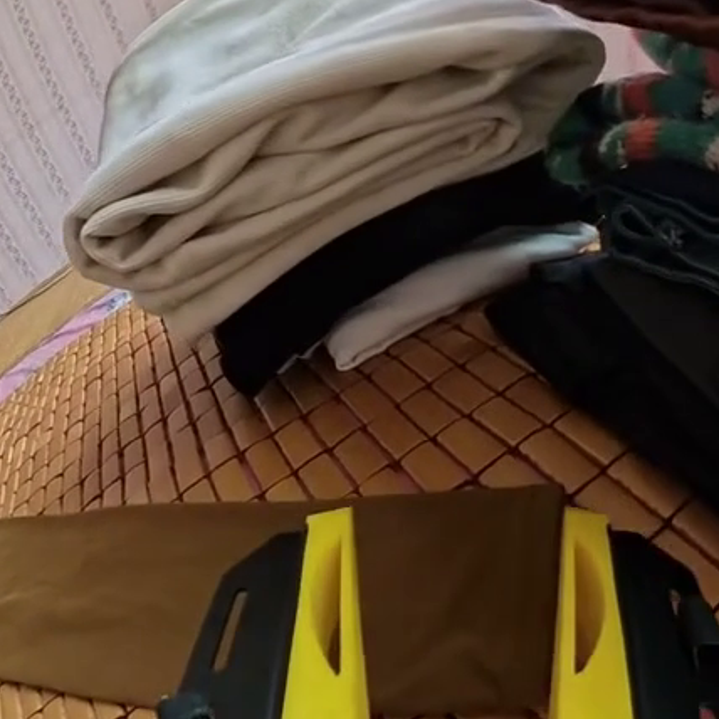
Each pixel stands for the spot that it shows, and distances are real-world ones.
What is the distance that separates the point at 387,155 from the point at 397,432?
16.8 centimetres

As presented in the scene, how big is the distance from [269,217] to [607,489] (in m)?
0.238

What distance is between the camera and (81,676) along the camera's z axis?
0.217 meters

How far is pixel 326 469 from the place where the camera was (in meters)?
0.273

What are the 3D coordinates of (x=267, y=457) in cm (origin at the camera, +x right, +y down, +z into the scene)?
(-6.0, 6.1, 30.3)

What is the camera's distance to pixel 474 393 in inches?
10.86

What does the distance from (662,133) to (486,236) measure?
7.10 inches

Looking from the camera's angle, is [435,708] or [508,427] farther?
[508,427]

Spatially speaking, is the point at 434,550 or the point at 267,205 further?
the point at 267,205

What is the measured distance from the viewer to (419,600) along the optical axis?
0.179 m

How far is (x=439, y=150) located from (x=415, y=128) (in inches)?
1.11

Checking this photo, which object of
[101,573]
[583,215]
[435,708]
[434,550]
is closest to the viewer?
[435,708]

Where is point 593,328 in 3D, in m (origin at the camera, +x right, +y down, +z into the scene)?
(0.117, -0.021, 0.225)

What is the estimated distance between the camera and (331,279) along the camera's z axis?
1.108ft

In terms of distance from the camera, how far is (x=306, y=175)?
0.911 ft

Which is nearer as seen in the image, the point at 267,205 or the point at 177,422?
the point at 267,205

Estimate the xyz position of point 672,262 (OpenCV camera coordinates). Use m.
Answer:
(0.143, -0.056, 0.196)

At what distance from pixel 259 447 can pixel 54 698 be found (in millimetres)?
216

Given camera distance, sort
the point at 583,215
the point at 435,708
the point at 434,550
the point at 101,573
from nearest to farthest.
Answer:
the point at 435,708
the point at 434,550
the point at 101,573
the point at 583,215

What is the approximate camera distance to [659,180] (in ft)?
0.639

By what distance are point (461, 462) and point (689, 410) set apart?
117 millimetres

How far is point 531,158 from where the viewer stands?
32.5cm

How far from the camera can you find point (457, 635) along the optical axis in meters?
0.161
